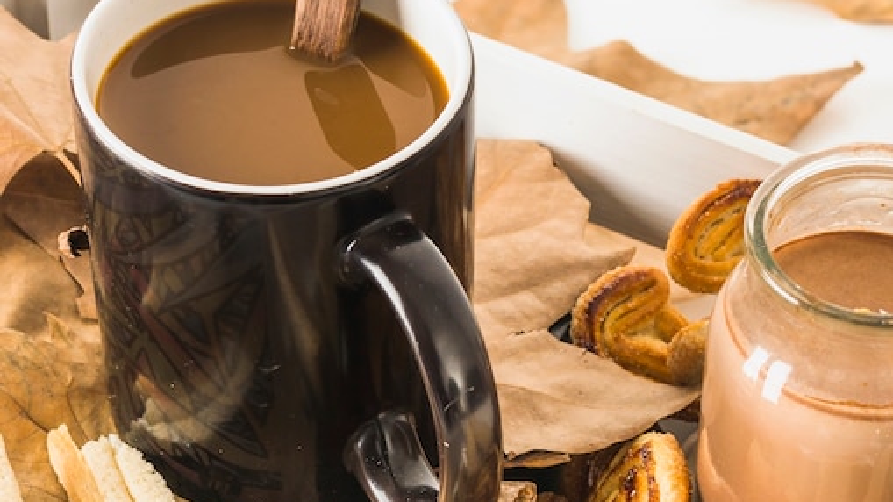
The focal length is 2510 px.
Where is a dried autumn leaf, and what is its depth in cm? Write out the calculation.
Location: (544, 292)
Opposite edges: (502, 141), (590, 450)
Span in the image = sqrt((590 - 502)^2 + (450 - 141)^2) = 321 px
True span ≈ 8.0 cm
Distance = focal length * true span / span in the image = 2510 * 8.0 / 321 = 62.6 cm
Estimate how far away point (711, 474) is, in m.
0.562
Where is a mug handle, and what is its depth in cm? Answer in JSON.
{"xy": [444, 387], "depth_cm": 50.2}
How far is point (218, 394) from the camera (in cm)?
53.8
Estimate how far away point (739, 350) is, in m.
0.532
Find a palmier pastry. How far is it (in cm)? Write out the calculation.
Location: (628, 320)
Opposite edges: (595, 279), (681, 383)
Span in the image = sqrt((681 - 595)^2 + (383 - 279)^2) = 135 px
True span ≈ 3.3 cm
Distance = focal length * true span / span in the image = 2510 * 3.3 / 135 = 61.4 cm
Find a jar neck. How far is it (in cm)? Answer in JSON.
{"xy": [888, 211], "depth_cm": 55.0}
